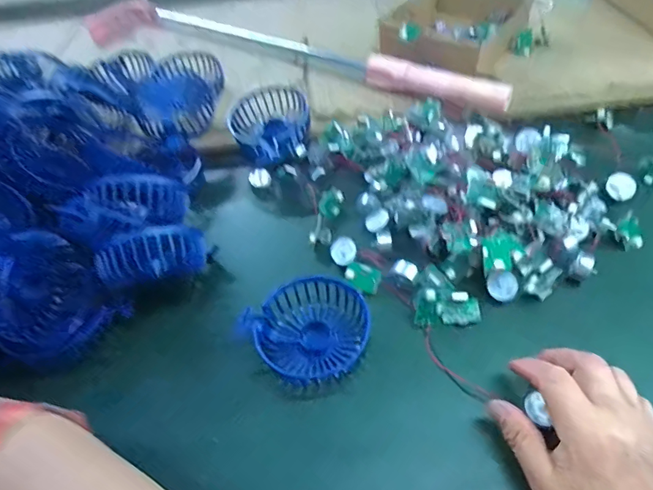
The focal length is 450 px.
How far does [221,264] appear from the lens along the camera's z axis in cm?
41.8

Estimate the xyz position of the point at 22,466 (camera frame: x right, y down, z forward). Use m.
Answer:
(-0.141, 0.102, 0.208)

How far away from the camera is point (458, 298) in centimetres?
36.8

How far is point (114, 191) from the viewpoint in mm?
378

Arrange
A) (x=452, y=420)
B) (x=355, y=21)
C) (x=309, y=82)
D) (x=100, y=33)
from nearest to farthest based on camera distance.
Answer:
(x=452, y=420) → (x=309, y=82) → (x=100, y=33) → (x=355, y=21)

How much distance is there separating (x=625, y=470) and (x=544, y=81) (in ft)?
1.41

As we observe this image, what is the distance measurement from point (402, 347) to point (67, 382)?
272 mm

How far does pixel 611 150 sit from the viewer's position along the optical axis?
0.46 metres

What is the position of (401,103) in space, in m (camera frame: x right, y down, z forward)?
(0.090, -0.171, 0.541)

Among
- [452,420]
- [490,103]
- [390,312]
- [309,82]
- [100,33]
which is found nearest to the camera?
[452,420]

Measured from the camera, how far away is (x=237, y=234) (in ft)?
1.52

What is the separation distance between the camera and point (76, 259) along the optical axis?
0.39m

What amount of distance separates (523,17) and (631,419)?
498 millimetres

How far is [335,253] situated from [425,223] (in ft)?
0.28

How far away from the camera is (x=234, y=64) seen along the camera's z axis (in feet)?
2.24

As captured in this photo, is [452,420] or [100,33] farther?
[100,33]

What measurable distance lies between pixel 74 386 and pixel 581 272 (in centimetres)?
42.3

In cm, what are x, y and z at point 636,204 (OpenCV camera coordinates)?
(29.3, -3.8, 42.5)

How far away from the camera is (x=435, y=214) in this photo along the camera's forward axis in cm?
40.3

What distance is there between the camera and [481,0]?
0.65 m

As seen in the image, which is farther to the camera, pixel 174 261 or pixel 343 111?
pixel 343 111

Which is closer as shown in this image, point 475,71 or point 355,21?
point 475,71

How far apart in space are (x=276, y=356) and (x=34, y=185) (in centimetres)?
28.7
